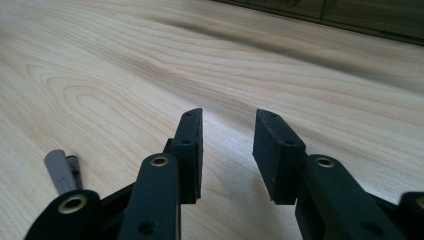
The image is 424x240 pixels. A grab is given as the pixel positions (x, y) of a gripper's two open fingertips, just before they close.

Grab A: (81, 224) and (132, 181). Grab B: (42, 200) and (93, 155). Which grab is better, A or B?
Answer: B

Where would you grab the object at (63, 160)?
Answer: [[39, 193], [92, 155]]

